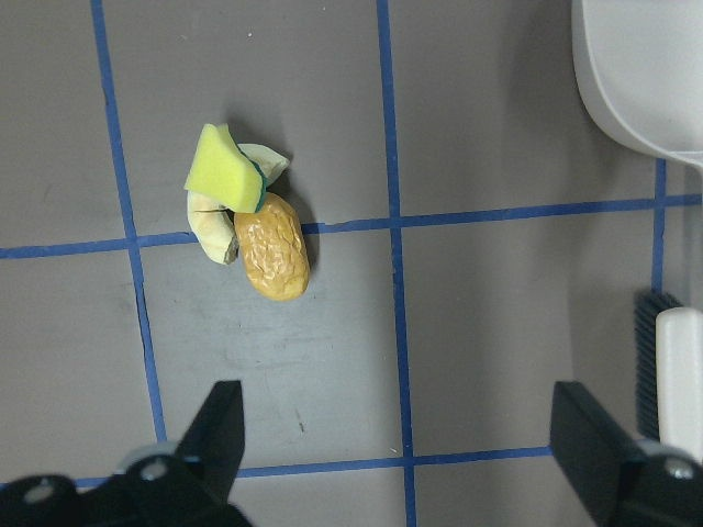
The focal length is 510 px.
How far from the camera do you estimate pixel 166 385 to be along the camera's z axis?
0.475 metres

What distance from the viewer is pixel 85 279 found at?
1.513 feet

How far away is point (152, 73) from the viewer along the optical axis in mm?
437

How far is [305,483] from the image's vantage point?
1.599ft

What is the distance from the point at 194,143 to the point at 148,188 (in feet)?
0.190

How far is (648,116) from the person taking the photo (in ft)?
1.461

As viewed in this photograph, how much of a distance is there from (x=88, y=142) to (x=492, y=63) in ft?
1.179

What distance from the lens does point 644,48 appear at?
436 millimetres

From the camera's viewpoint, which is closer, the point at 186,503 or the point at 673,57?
the point at 186,503

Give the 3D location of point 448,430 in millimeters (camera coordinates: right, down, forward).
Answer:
(88, 160, 483)

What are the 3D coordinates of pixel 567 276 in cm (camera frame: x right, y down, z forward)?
(19.3, 1.3, 46.5)

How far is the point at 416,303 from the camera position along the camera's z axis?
467 millimetres

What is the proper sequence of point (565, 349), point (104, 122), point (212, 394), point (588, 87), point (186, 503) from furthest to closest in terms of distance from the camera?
point (565, 349), point (104, 122), point (588, 87), point (212, 394), point (186, 503)

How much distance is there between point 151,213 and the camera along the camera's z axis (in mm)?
454

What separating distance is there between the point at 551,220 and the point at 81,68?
43.3 centimetres

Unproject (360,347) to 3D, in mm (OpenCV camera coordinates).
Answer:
(4, 79, 472)

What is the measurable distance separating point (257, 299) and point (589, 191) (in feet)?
1.033

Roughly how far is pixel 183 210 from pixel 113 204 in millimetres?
62

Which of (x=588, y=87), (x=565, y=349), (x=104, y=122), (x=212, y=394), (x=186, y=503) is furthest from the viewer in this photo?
(x=565, y=349)

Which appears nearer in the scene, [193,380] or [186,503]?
[186,503]

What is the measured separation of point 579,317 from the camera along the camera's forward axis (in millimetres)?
470

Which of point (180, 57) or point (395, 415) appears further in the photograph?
point (395, 415)

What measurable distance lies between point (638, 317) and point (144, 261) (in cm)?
45.6
